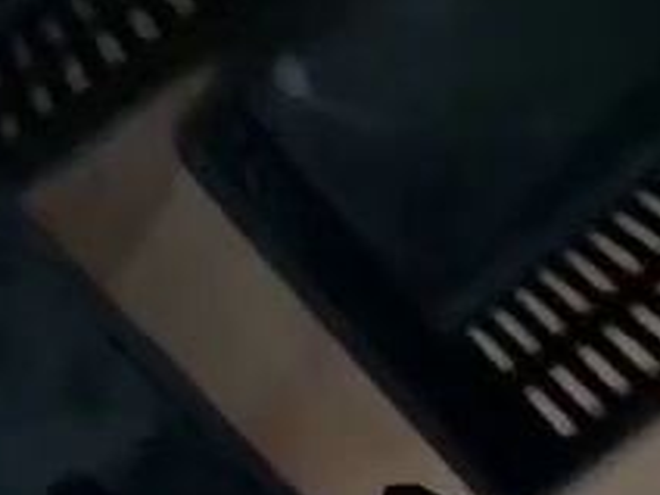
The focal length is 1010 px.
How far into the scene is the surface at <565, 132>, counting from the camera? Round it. 23 cm
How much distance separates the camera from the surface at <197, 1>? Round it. 16 cm
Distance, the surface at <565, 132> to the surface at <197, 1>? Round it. 10 cm
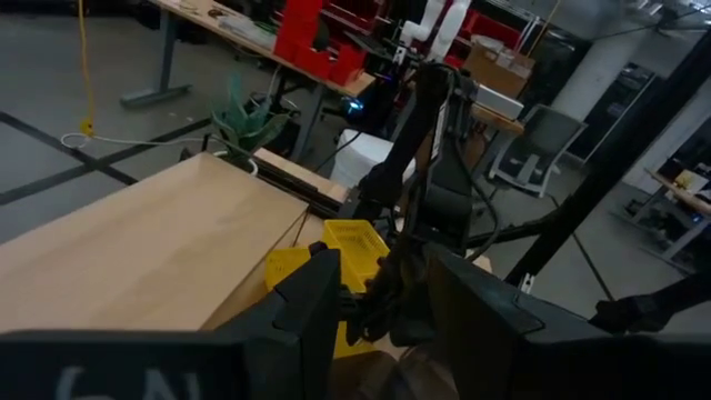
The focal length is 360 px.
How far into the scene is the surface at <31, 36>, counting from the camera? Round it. 281 cm
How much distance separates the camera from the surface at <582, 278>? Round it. 320 cm
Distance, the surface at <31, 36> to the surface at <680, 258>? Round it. 689 cm
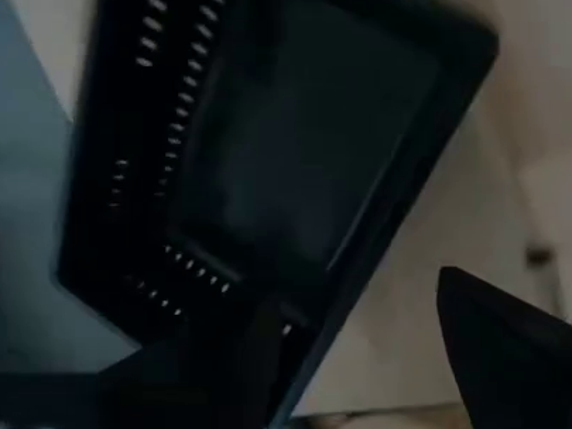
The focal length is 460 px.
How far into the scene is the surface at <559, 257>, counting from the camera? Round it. 27 cm
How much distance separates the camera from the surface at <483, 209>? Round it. 28 cm
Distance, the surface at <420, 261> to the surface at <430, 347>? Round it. 7 cm
